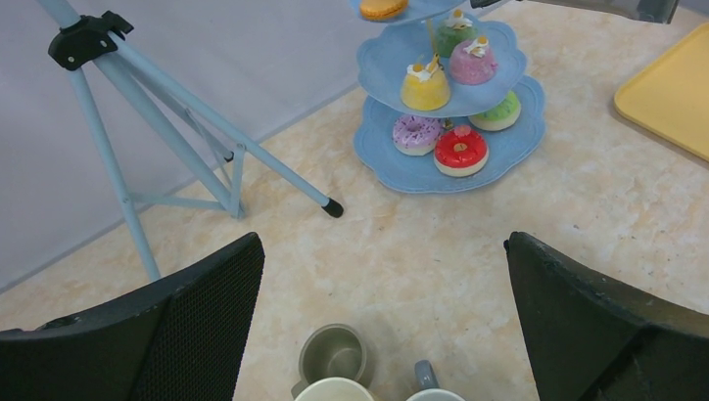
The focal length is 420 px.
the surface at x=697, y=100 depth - 482 millimeters
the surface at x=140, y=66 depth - 411 millimeters
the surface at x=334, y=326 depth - 416 millimeters
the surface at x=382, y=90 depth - 488 millimeters
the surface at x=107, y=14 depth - 408 millimeters
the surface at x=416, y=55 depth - 517 millimeters
